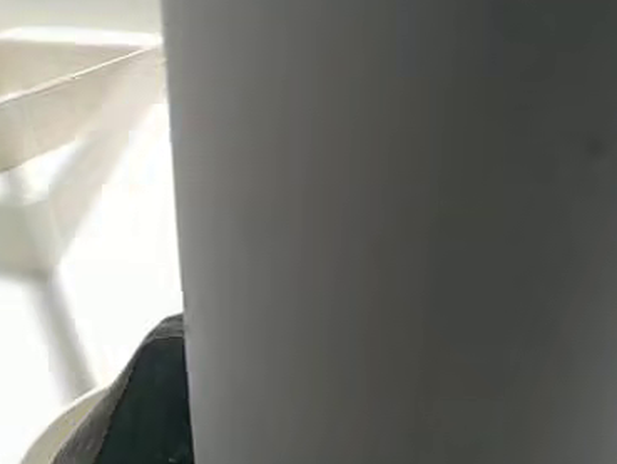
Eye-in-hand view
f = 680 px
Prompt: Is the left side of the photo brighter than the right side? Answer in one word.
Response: Yes

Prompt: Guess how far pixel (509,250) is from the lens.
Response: 5.1 cm.

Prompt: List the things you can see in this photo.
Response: There is a large plain grey surface, a dark object with a greyish edge at the lower left, a pale curved edge beside it, and bright white and beige surfaces behind.

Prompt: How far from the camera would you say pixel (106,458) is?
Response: 5.6 cm.

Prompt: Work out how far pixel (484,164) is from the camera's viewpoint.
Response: 4.8 cm.

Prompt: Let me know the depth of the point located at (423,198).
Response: 5.0 cm.

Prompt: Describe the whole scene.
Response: A plain grey surface fills most of the view and hides much of what is behind it. To its left is a very bright, washed-out area with white and beige surfaces and soft shadows. A dark object with a greyish edge pokes out at the lower left, next to a pale curved edge.

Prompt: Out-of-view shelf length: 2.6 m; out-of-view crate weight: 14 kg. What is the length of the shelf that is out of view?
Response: The out-of-view shelf is 2.6 m long.

